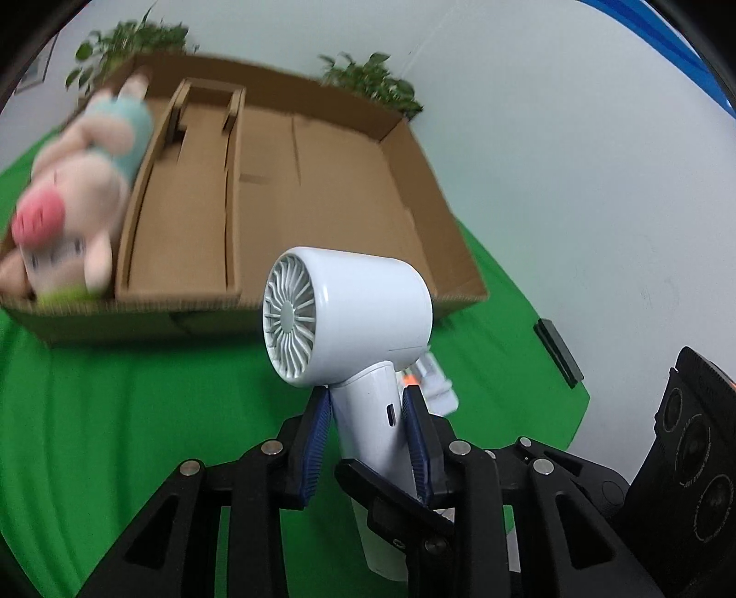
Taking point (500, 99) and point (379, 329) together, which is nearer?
point (379, 329)

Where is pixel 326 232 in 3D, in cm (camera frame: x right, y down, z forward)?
(-4.6, -9.3, 29.5)

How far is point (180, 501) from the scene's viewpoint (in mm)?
50

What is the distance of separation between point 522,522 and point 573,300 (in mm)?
674

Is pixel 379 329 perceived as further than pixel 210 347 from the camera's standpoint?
No

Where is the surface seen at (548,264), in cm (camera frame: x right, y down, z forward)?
(44.9, -13.8, 60.0)

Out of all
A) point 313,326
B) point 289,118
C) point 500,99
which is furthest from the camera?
point 500,99

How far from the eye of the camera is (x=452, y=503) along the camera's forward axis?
0.065 meters

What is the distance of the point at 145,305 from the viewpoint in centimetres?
11.7

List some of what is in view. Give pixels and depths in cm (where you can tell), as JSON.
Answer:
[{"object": "cardboard divider", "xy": [184, 207], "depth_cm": 16.9}, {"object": "open cardboard box", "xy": [331, 193], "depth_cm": 32.4}, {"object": "plush pig", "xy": [78, 198]}, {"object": "white hair dryer", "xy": [359, 313], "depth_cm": 9.9}]

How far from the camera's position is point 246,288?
0.219 metres

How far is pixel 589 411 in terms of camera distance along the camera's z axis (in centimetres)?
50.9

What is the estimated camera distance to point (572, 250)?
54.2 cm

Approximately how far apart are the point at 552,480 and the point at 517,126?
89.4 cm

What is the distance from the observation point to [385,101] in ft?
2.721

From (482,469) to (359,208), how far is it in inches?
13.11

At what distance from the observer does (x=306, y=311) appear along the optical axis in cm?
10.1

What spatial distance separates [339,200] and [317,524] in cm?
33.2
